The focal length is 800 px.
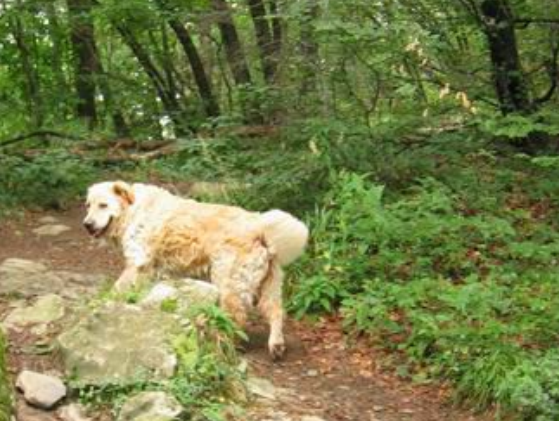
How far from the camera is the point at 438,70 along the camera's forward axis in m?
10.5

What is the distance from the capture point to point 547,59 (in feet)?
41.6

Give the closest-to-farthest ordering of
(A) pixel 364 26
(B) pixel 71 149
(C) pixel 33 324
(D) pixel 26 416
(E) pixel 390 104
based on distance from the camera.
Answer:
(D) pixel 26 416
(C) pixel 33 324
(A) pixel 364 26
(E) pixel 390 104
(B) pixel 71 149

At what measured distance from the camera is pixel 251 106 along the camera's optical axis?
46.3 ft

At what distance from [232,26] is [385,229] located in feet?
27.8

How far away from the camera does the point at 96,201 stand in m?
7.60

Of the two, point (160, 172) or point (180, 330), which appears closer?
point (180, 330)

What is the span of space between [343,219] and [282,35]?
4.23m

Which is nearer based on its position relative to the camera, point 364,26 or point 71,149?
point 364,26

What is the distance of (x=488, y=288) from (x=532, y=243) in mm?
1573

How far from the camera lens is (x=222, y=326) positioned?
21.4 feet

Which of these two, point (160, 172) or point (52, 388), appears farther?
point (160, 172)

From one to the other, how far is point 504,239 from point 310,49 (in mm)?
4184

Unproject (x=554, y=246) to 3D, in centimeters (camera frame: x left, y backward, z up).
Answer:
(-290, -875, -40)

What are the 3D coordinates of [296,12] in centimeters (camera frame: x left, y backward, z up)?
(-19, -971, 229)

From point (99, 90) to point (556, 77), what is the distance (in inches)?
421

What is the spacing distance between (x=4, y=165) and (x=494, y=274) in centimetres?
802

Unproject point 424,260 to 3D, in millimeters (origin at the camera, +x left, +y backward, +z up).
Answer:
(-1520, -8561, -537)

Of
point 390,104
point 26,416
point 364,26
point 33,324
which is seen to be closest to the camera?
point 26,416

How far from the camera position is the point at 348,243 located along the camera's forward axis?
8.95 metres

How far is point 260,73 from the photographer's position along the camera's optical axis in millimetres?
17196

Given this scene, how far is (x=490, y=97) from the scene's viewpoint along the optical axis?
457 inches

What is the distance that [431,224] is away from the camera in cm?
893
